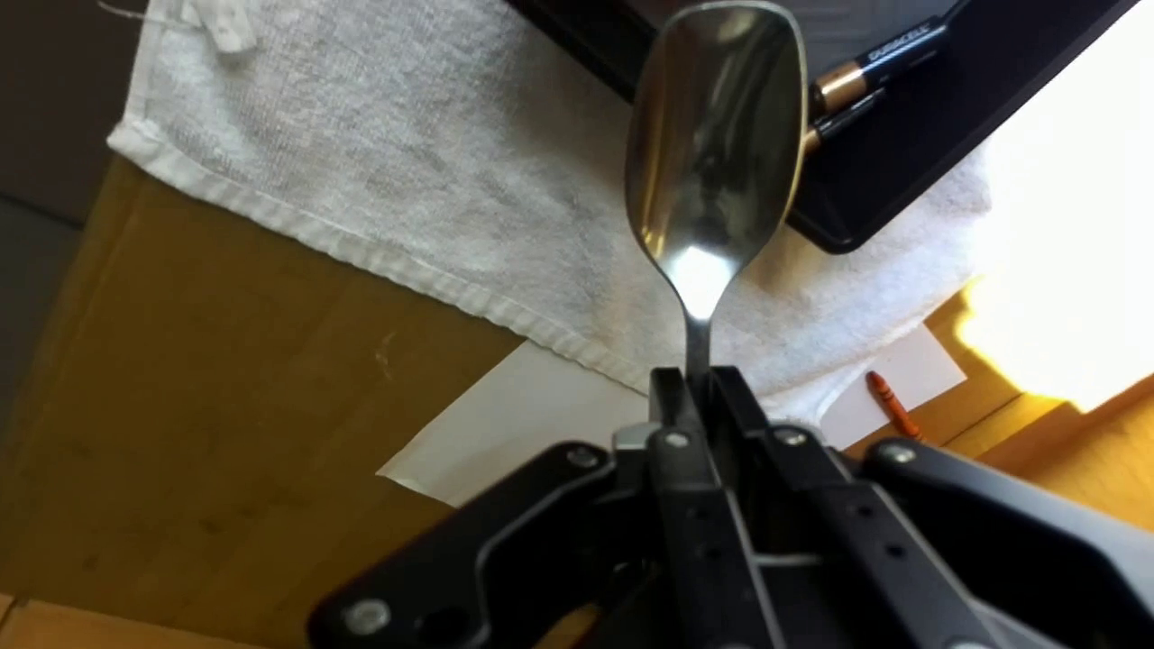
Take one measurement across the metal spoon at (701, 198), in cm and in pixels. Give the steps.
True size ≈ 3.9 cm
Edges: (626, 189), (787, 210)
Size in pixels = √((787 - 626)² + (210 - 189)²) = 162 px
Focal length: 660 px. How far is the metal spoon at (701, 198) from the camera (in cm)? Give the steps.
Distance = focal length × true size / size in pixels = 660 × 3.9 / 162 = 15.9 cm
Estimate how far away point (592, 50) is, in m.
0.21
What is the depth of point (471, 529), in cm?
10.0
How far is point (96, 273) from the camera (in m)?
0.28
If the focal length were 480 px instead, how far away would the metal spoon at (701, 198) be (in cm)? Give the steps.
Distance = focal length × true size / size in pixels = 480 × 3.9 / 162 = 11.6 cm
